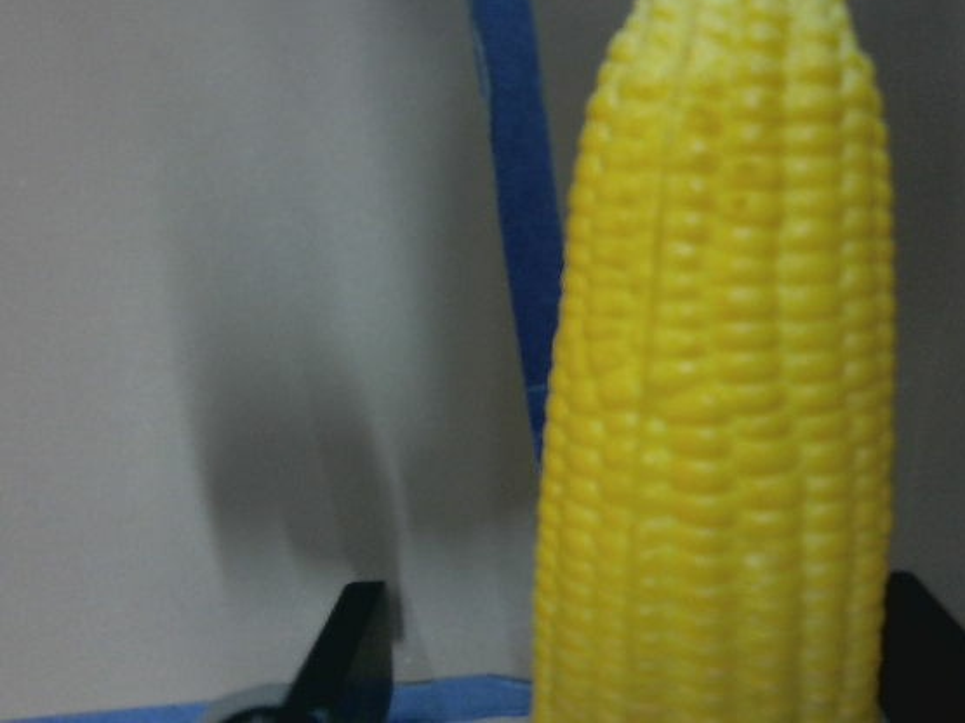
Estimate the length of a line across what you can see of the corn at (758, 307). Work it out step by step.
True size ≈ 4.4 cm
Edges: (560, 302), (894, 311)
Apparent size = sqrt((894 - 560)^2 + (311 - 302)^2) = 334 px
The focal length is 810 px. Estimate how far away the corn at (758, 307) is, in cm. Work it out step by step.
Depth = focal length * true size / apparent size = 810 * 4.4 / 334 = 10.7 cm
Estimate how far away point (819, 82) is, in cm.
9.5
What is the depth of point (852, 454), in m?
0.104
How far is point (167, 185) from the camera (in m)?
0.136
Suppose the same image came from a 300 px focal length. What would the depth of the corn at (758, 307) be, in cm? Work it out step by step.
Depth = focal length * true size / apparent size = 300 * 4.4 / 334 = 4.0 cm
